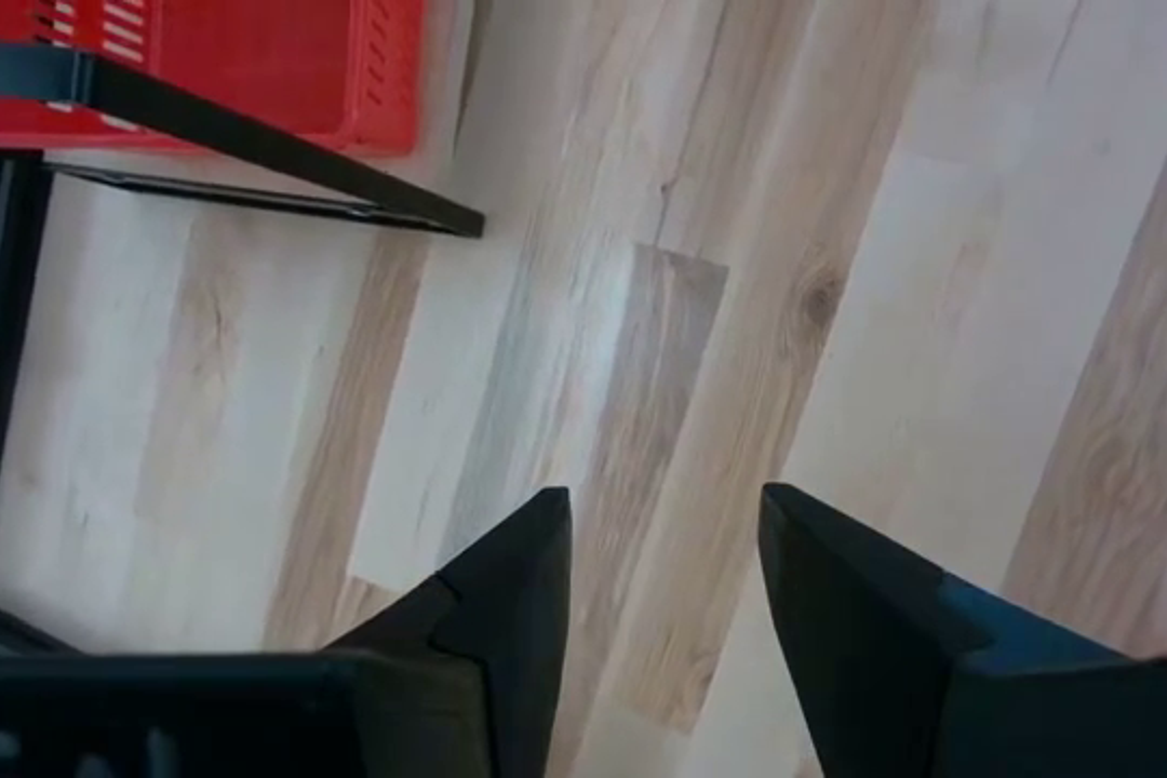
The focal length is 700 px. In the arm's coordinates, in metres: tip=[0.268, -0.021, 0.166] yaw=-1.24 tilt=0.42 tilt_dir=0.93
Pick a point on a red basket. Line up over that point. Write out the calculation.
Red basket: pixel (305, 63)
Going straight down, the gripper lands at: (734, 441)
Offset right in the image ≈ -0.178 m
Offset up in the image ≈ 0.163 m
Image right, in the arm's axes = (cos(yaw), sin(yaw)) = (cos(-1.24), sin(-1.24)) = (0.325, -0.946)
Image up, in the arm's axes = (-sin(yaw), cos(yaw)) = (0.946, 0.325)
Move = offset right · image right + offset up · image up = -0.178 · (0.325, -0.946) + 0.163 · (0.946, 0.325) = (0.096, 0.221) m
New position = tip + move = (0.268, -0.021) + (0.096, 0.221) = (0.364, 0.200) m
Length of the move = √(0.096² + 0.221²) = 0.241 m
Lined up before moving (within 0.02 m)? 0.241 ≥ 0.02, so no
